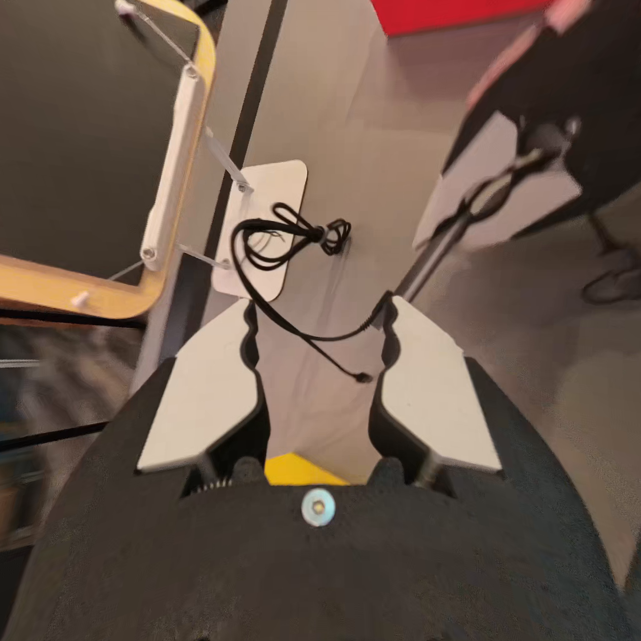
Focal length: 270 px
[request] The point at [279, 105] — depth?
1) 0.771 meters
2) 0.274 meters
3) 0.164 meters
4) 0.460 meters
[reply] 4) 0.460 meters
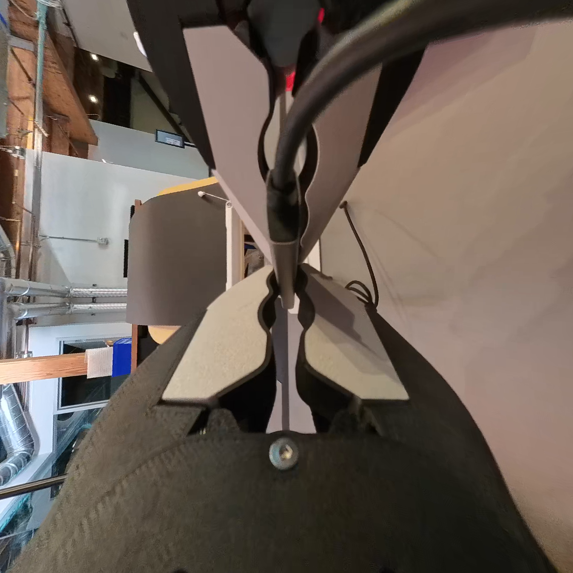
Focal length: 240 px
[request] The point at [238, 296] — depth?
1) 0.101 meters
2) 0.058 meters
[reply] 1) 0.101 meters
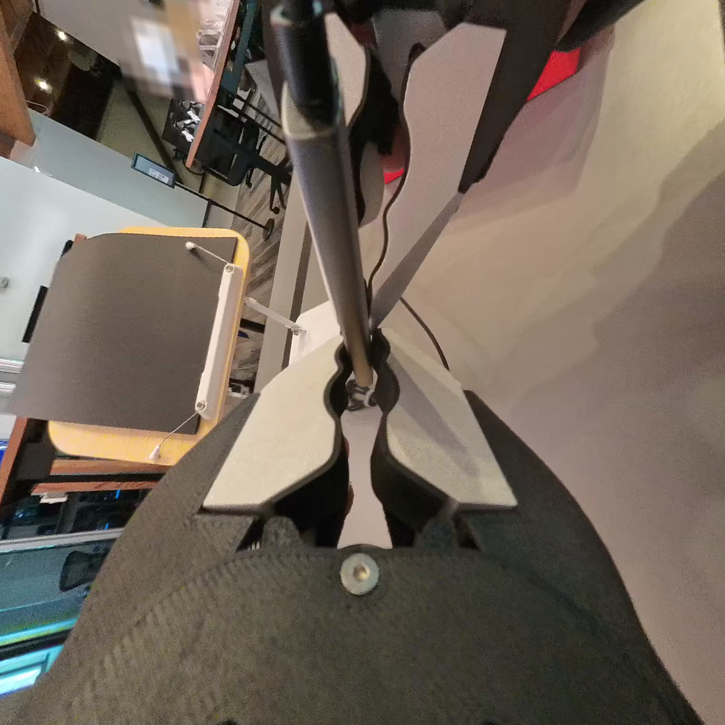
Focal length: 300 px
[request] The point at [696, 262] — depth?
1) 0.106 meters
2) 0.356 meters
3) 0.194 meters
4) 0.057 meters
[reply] 3) 0.194 meters
